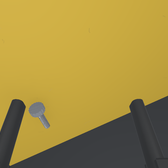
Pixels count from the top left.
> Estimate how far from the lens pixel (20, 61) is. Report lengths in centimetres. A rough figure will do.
Somewhere near 10 cm.
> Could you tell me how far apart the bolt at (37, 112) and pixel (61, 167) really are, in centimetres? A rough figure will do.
Somewhere around 39 cm.
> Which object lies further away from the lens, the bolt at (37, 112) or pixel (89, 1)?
Looks like the bolt at (37, 112).
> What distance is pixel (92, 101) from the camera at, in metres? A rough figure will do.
Close to 0.16 m.
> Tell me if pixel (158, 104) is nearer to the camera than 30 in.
Yes
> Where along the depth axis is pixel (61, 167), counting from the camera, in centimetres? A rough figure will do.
42 cm from the camera.
